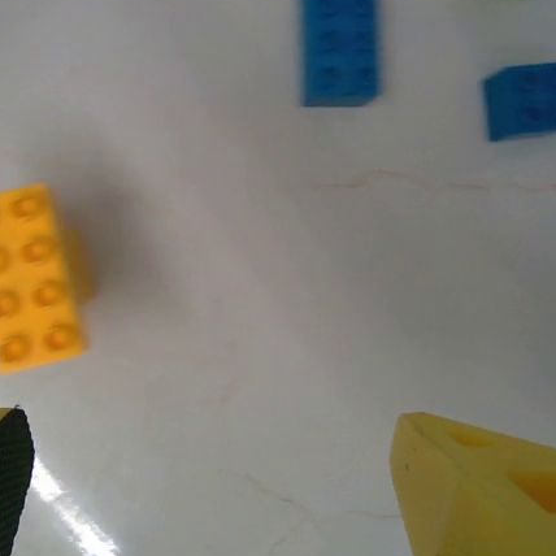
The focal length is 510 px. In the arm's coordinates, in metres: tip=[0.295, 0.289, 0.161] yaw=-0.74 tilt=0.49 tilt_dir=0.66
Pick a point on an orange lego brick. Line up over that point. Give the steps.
Orange lego brick: pixel (31, 270)
Spot straight below the gripper: (181, 327)
Gap right in the picture ≈ -0.055 m
Gap up in the picture ≈ 0.027 m
Picture right, in the arm's axes = (cos(yaw), sin(yaw)) = (cos(-0.74), sin(-0.74)) = (0.738, -0.674)
Picture up, in the arm's axes = (-sin(yaw), cos(yaw)) = (0.674, 0.738)
Move = gap right × picture right + gap up × picture up = -0.055 × (0.738, -0.674) + 0.027 × (0.674, 0.738) = (-0.022, 0.057) m
Target = tip + move = (0.295, 0.289) + (-0.022, 0.057) = (0.273, 0.346) m
Length of the move = √((-0.022)² + 0.057²) = 0.061 m
Lined up to begin with (within 0.02 m)? 0.061 ≥ 0.02, so no
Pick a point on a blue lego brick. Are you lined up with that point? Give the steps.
Blue lego brick: pixel (341, 24)
Spot straight below the gripper: (181, 327)
Gap right in the picture ≈ 0.069 m
Gap up in the picture ≈ 0.138 m
Picture right, in the arm's axes = (cos(yaw), sin(yaw)) = (cos(-0.74), sin(-0.74)) = (0.738, -0.674)
Picture up, in the arm's axes = (-sin(yaw), cos(yaw)) = (0.674, 0.738)
Move = gap right × picture right + gap up × picture up = 0.069 × (0.738, -0.674) + 0.138 × (0.674, 0.738) = (0.144, 0.055) m
Target = tip + move = (0.295, 0.289) + (0.144, 0.055) = (0.439, 0.344) m
Length of the move = √(0.144² + 0.055²) = 0.154 m
Lined up (within 0.02 m)? 0.154 ≥ 0.02, so no
